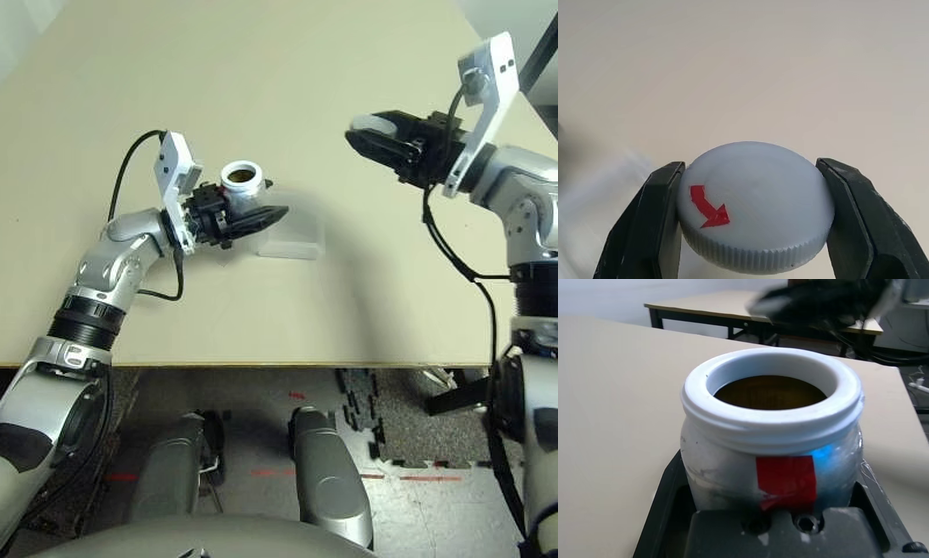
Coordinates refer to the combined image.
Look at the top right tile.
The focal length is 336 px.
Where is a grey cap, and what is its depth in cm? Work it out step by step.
Pixel: (755, 204)
Edges: (678, 208), (833, 208)
Apparent size = 833 - 678 = 155 px
Real size ≈ 4.9 cm
Distance from the camera = focal length · real size / apparent size = 336 · 4.9 / 155 = 10.6 cm
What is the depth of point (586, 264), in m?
0.270
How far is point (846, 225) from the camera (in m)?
0.098
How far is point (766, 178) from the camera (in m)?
0.109
